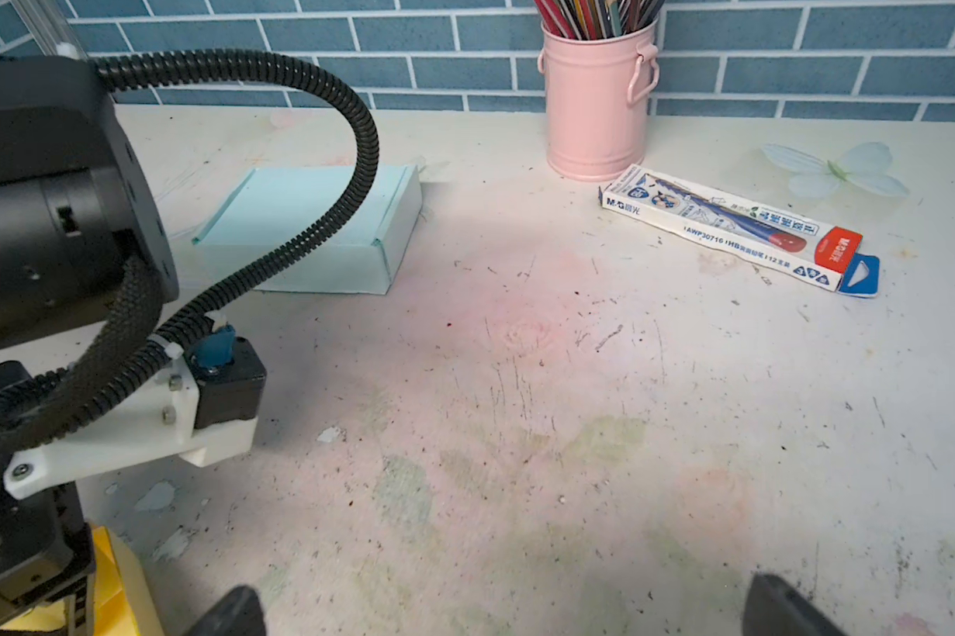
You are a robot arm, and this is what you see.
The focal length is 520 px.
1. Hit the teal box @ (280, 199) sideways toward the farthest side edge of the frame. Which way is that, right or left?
right
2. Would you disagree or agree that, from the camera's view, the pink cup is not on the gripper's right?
disagree
